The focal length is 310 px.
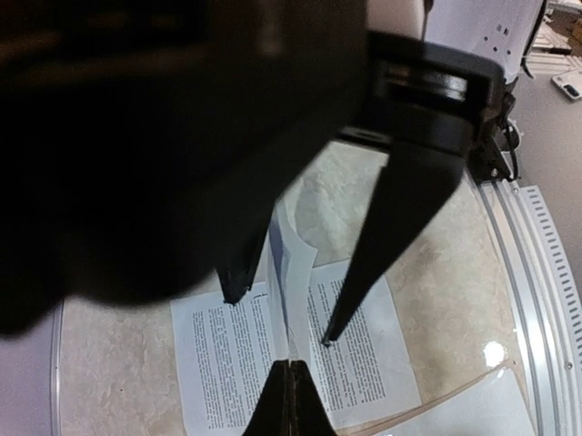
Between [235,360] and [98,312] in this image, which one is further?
[98,312]

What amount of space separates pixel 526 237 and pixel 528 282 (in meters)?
0.069

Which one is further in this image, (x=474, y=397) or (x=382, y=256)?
(x=474, y=397)

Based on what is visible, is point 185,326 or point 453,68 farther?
point 185,326

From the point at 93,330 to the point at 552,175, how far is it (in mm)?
806

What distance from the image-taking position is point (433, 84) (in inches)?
2.67

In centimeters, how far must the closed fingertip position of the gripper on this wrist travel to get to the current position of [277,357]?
29.1

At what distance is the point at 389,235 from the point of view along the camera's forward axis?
0.084 metres

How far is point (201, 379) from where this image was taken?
0.353 m

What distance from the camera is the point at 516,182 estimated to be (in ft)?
1.320

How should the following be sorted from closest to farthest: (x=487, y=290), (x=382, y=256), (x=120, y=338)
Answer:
(x=382, y=256), (x=487, y=290), (x=120, y=338)

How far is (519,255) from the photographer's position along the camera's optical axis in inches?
13.87

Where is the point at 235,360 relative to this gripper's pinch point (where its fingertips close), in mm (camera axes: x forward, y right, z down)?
(268, -68, 133)

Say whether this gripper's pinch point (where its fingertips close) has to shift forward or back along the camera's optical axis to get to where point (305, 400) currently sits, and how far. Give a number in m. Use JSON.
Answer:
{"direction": "back", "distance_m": 0.024}

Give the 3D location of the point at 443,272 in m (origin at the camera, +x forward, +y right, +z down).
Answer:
(0.367, 0.203, 0.076)

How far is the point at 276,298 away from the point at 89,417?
363 millimetres

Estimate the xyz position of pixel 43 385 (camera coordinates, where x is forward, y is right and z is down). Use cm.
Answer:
(36.3, -42.9, 30.0)

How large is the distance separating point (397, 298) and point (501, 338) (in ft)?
0.509

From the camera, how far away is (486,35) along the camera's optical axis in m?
0.280

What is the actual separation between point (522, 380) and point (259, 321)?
0.360 meters

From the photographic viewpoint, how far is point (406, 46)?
2.56 inches

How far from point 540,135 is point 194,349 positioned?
682 millimetres

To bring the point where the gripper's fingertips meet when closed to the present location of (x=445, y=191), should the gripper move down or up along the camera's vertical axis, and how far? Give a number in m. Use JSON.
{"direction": "up", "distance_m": 0.058}

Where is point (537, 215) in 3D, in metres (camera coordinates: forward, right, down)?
(0.371, 0.384, 0.003)

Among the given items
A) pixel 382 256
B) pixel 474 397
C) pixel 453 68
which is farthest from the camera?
pixel 474 397

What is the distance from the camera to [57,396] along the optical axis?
360 mm

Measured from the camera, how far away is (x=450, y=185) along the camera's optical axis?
0.235 ft
